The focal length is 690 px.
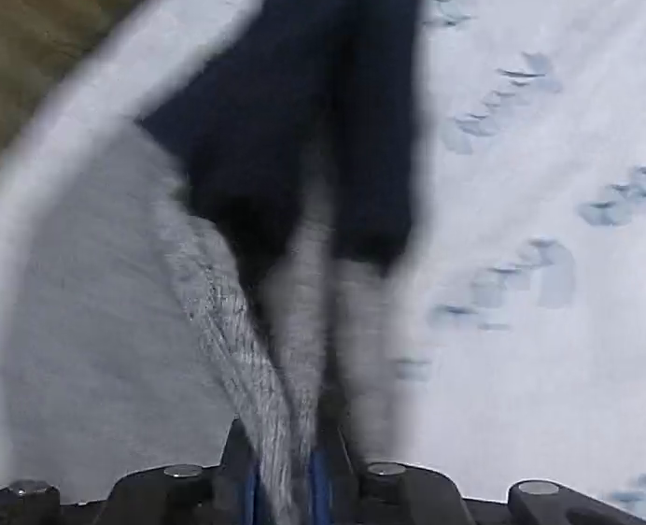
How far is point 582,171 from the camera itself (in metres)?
0.159

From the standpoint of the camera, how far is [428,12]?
0.255 metres

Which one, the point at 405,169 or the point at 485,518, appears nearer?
the point at 485,518

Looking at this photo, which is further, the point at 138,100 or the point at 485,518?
the point at 138,100

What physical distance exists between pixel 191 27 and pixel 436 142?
1.293 feet

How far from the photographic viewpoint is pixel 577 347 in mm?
136

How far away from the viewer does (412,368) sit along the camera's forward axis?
169mm

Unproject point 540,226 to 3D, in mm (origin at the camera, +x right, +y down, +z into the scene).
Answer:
(52, -9, 161)

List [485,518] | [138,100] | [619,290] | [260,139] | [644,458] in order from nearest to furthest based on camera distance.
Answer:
1. [485,518]
2. [644,458]
3. [619,290]
4. [260,139]
5. [138,100]

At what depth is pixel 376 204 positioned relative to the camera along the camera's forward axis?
7.42 inches

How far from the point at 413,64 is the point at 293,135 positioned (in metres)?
0.055

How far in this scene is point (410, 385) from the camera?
167 mm

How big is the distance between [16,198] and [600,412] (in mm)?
776

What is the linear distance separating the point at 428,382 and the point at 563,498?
77 mm

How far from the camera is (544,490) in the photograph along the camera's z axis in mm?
90

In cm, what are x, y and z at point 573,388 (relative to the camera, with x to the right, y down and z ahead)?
(5.0, 2.5, 13.1)

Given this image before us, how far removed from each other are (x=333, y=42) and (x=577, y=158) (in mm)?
91

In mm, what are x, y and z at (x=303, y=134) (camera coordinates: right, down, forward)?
(-5, -35, 193)

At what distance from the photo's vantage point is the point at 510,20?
0.212 m

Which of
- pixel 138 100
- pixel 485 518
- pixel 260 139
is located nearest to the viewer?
pixel 485 518

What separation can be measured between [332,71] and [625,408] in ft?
0.453

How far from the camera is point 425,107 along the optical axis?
0.224m
